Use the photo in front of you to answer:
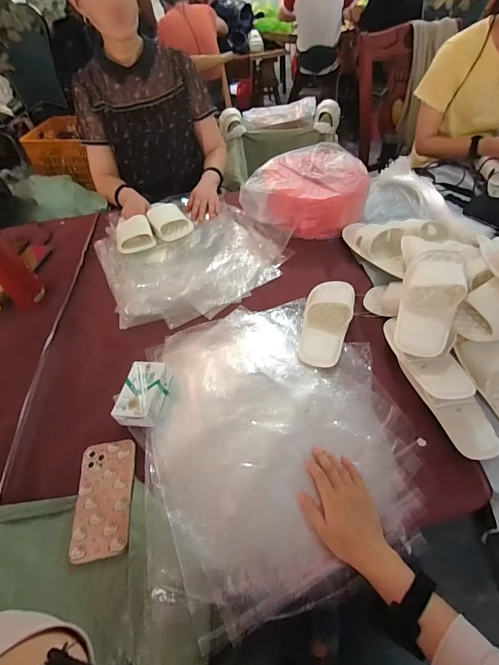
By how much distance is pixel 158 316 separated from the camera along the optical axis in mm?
763

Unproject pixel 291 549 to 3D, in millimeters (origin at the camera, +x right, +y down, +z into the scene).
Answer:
(57, 288, 473)

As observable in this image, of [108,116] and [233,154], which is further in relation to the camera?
[233,154]

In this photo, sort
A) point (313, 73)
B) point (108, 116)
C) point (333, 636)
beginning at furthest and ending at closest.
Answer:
point (313, 73) → point (108, 116) → point (333, 636)

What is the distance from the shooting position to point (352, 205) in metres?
0.844

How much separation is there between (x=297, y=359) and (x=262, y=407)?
4.54 inches

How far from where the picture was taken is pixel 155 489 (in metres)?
0.525

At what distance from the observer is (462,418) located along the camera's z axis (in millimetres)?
545

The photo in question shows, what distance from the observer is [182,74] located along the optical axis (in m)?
1.007

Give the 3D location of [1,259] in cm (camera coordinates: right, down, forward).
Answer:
(-50.1, -14.9, 72.9)

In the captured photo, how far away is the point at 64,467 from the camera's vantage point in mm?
571

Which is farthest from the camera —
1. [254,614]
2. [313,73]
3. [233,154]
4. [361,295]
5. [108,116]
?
[313,73]

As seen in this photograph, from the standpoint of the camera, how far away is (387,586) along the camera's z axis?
41.6 centimetres

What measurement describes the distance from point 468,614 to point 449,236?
913 millimetres

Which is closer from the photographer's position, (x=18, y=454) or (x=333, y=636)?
(x=333, y=636)

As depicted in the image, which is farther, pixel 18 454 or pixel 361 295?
pixel 361 295

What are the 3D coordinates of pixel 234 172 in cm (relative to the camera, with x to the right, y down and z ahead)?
(-5.5, -60.2, 128.0)

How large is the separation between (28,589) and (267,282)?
2.113 feet

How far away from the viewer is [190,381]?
2.092ft

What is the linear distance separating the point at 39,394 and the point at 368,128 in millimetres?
1393

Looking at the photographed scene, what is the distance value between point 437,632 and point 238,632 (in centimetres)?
22.2

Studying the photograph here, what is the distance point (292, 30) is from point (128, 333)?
7.934ft

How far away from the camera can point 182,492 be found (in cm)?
51.7
